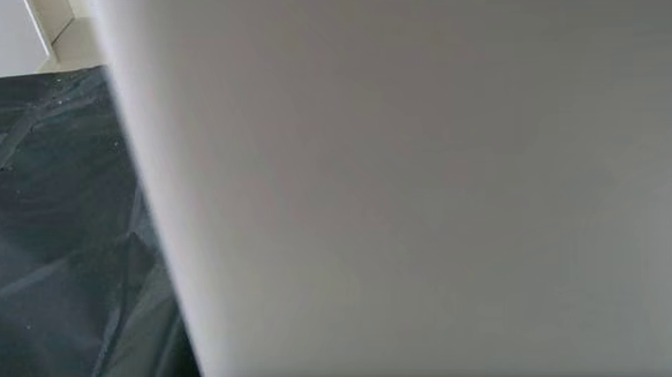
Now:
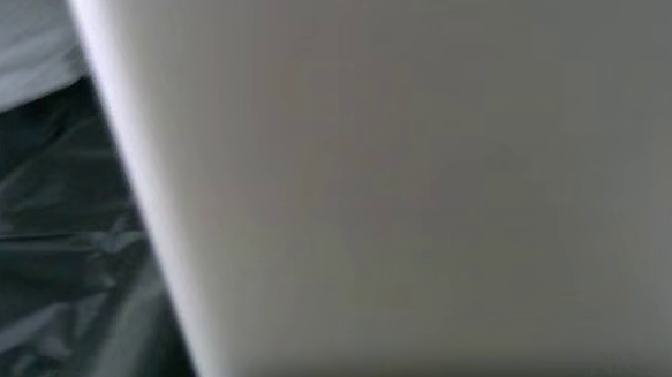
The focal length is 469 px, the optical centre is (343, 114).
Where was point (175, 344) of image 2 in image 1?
on the gripper
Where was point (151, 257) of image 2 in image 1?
on the gripper
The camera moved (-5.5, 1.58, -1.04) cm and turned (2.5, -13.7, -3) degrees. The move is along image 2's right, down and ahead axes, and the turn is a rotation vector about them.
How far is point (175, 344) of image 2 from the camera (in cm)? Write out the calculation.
In image 1: it moves with the camera, so can't triangulate
Estimated depth ≈ 6.6 cm
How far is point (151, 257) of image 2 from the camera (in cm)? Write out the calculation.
In image 1: it moves with the camera, so can't triangulate
Estimated depth ≈ 6.4 cm
